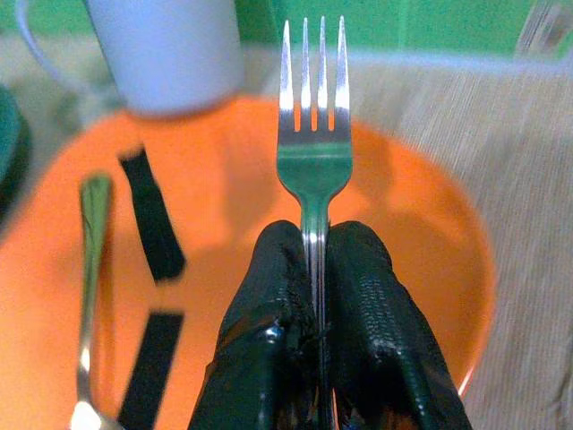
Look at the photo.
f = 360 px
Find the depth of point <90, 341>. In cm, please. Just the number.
14.9

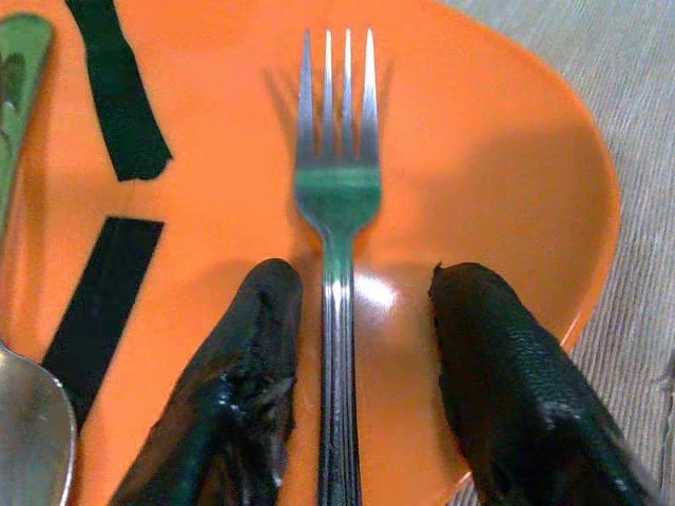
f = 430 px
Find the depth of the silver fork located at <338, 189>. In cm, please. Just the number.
12.0

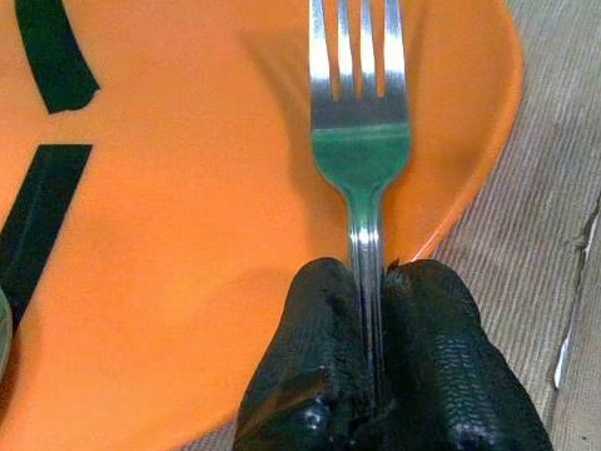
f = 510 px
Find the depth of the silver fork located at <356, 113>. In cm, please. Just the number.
12.1

